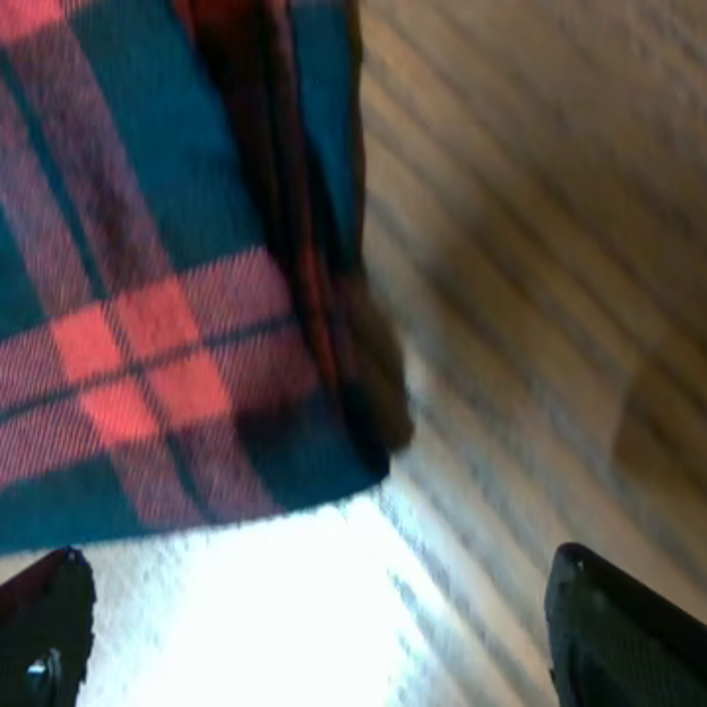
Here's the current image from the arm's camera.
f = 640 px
For alignment with the plaid garment at column 18, row 193, the direction of travel is left.
For the jaws to point directly at the plaid garment at column 18, row 193, the camera frame direction is up.
For the fingertips to be even with the plaid garment at column 18, row 193, the arm must advance 51 mm.
